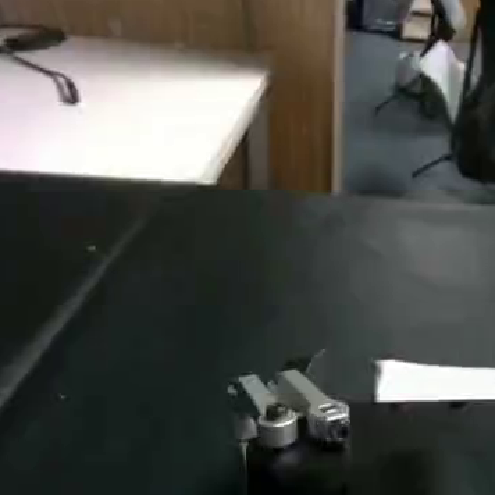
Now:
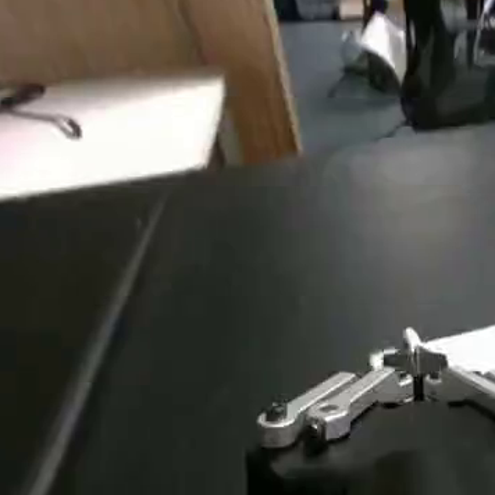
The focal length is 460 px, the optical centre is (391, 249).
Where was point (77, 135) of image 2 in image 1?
[74, 103]
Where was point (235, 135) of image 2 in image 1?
[266, 138]
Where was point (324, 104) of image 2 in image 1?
[369, 122]
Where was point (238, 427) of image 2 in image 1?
out of view
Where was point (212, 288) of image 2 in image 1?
[152, 420]
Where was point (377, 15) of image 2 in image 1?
[440, 42]
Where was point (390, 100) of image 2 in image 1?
[437, 130]
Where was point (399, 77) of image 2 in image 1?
[451, 109]
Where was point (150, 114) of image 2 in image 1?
[171, 98]
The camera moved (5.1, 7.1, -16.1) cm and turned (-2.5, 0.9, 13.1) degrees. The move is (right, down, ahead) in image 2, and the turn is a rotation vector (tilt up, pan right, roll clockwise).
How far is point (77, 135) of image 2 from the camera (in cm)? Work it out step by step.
Match in image 1: (74, 103)
Lens distortion: small
Without the rotation = (74, 103) rotated by (2.5, -0.9, -13.1) degrees = (32, 158)
Shift in x = 32 - 77 = -45 px
Pixels from centre = 32 - 391 = -359 px
Depth = (focal length * move right - pixels from centre * move ahead) / shift = (460 * 5.1 - (-359) * (-16.1)) / (-45) = (2346 - 5779.9) / (-45) = -3433.9 / (-45) = 76.3 cm
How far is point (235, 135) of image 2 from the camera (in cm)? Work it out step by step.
Match in image 1: (266, 138)
Lens distortion: small
Without the rotation = (266, 138) rotated by (2.5, -0.9, -13.1) degrees = (232, 149)
Shift in y = 149 - 135 = 14 px
Pixels from centre = 149 - 249 = -100 px
Depth = (focal length * move down - pixels from centre * move ahead) / shift = (460 * 7.1 - (-100) * (-16.1)) / 14 = (3266 - 1610) / 14 = 1656 / 14 = 118.3 cm
